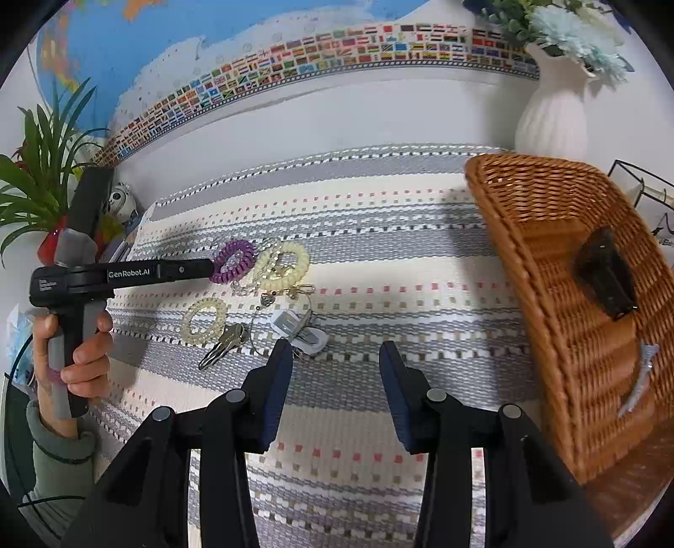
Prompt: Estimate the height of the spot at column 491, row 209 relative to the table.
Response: 2.6 inches

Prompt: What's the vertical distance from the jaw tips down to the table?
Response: 1.9 inches

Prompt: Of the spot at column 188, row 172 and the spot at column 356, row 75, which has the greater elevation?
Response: the spot at column 356, row 75

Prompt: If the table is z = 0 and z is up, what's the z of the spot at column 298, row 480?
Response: 0.0 inches

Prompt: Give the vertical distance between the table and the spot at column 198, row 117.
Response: 4.9 inches

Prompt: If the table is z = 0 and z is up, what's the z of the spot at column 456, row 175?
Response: 0.0 inches

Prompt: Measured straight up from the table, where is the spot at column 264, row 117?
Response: 3.4 inches

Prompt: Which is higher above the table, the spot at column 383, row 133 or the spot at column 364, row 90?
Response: the spot at column 364, row 90

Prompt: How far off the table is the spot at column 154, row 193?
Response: 1.0 inches

